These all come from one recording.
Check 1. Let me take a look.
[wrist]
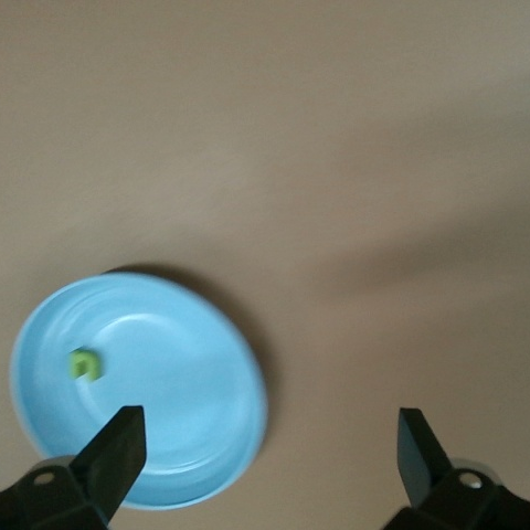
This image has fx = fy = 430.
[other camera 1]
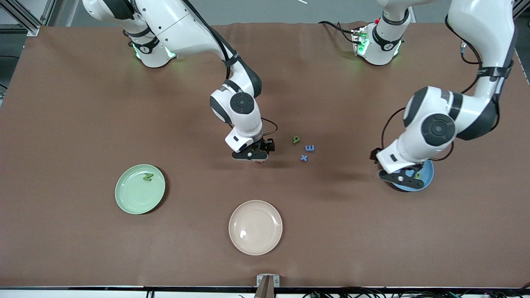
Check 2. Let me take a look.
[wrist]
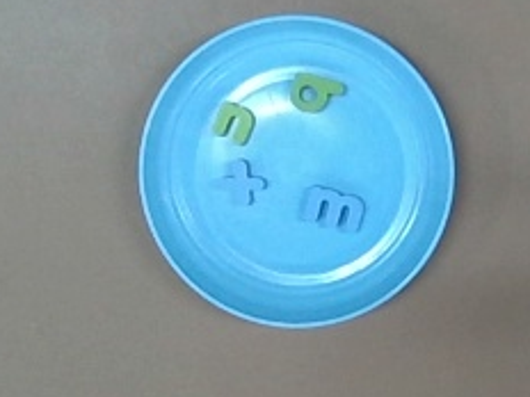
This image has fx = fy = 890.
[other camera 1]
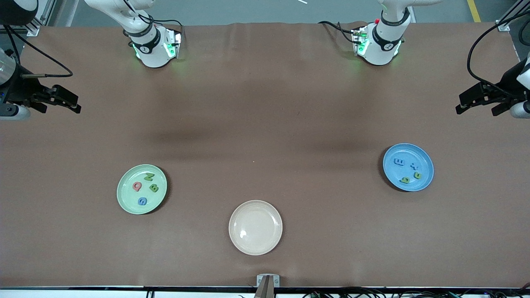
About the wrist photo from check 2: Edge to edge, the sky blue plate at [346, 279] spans 20.0 centimeters.
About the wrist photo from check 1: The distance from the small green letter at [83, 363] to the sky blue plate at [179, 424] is 9.2 centimeters.
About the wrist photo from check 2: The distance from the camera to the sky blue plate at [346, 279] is 58.7 centimeters.
